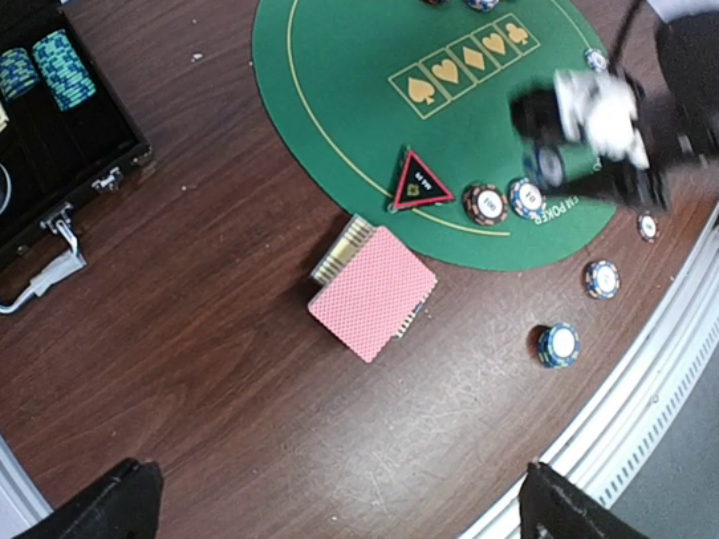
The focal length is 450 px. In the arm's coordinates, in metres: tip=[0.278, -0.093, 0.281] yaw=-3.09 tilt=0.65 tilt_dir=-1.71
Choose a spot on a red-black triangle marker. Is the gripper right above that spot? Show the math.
Red-black triangle marker: pixel (419, 187)
Spot straight below the gripper: (286, 394)
Offset right in the picture ≈ 0.117 m
Offset up in the picture ≈ 0.182 m
Picture right, in the arm's axes = (cos(yaw), sin(yaw)) = (cos(-3.09), sin(-3.09)) = (-0.999, -0.052)
Picture up, in the arm's axes = (-sin(yaw), cos(yaw)) = (0.052, -0.999)
Move = offset right × picture right + offset up × picture up = 0.117 × (-0.999, -0.052) + 0.182 × (0.052, -0.999) = (-0.107, -0.188) m
Target = tip + move = (0.278, -0.093) + (-0.107, -0.188) = (0.171, -0.281) m
Length of the move = √((-0.107)² + (-0.188)²) = 0.216 m
Lined up (within 0.02 m)? 0.216 ≥ 0.02, so no
